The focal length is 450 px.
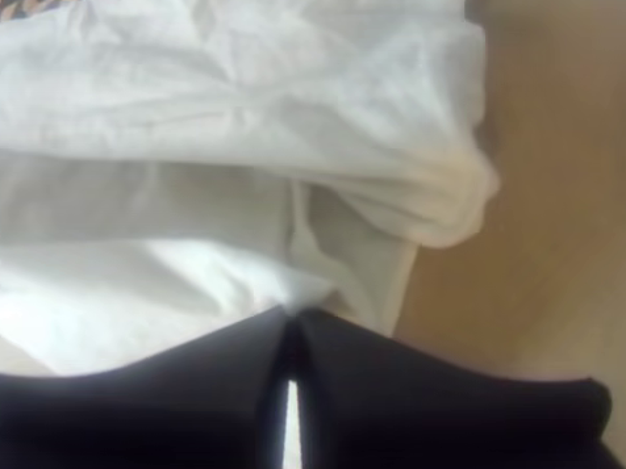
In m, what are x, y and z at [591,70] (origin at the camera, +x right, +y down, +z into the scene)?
(0.133, -0.075, 0.174)

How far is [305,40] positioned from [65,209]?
5.69 inches

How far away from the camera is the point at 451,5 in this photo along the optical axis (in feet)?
0.558

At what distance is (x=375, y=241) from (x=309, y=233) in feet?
0.086

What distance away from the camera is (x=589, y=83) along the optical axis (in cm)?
17.4

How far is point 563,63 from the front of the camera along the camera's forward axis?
0.177 m

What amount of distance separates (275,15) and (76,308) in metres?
0.158

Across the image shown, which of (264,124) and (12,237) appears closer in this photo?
(264,124)

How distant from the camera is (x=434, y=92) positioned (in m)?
0.166

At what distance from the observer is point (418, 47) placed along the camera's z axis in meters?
0.166

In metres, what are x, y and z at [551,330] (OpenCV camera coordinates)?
(0.102, 0.043, 0.171)

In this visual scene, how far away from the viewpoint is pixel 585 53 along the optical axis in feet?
0.574

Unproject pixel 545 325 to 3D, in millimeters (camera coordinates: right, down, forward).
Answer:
(98, 40, 172)

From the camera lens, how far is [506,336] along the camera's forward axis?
175 millimetres

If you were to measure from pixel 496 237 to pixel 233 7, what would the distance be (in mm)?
151

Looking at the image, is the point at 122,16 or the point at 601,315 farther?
the point at 122,16

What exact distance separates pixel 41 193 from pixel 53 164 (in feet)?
0.056

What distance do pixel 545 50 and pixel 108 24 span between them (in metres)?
0.214

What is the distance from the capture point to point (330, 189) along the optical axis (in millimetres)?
178

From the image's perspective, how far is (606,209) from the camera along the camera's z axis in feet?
0.555
